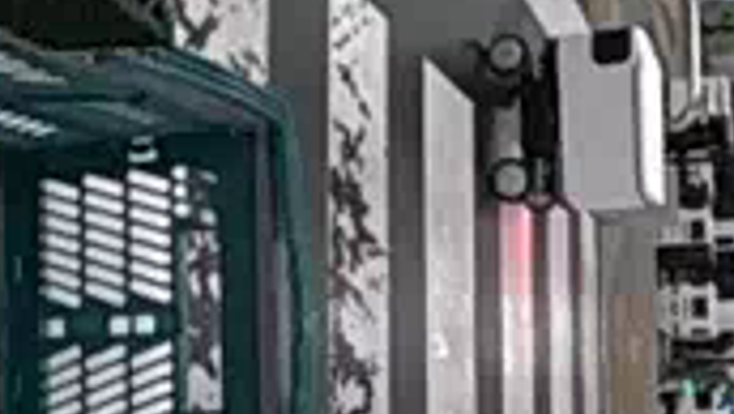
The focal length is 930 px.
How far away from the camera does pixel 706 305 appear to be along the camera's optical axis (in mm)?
8765

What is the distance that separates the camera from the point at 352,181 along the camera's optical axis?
2.716m

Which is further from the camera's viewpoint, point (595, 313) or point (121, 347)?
point (595, 313)

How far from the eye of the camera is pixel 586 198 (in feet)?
13.041

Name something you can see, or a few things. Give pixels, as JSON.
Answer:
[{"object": "basket", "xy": [288, 309]}]

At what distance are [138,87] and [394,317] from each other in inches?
100.08

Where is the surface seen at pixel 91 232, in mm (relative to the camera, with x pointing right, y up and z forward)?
(-137, -15, 503)

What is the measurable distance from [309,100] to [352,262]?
0.467 metres

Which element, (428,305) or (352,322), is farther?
(428,305)

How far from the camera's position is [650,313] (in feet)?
24.668

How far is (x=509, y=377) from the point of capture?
4.089 m

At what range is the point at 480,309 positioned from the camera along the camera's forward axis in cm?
376.0

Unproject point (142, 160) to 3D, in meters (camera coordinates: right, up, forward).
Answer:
(-0.109, 0.022, 0.495)

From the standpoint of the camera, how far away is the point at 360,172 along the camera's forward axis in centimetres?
278.3

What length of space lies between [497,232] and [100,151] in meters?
3.630

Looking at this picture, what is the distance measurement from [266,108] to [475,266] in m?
3.319

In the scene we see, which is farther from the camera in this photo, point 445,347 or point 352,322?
point 445,347

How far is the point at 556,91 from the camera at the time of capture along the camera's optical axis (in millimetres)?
4033
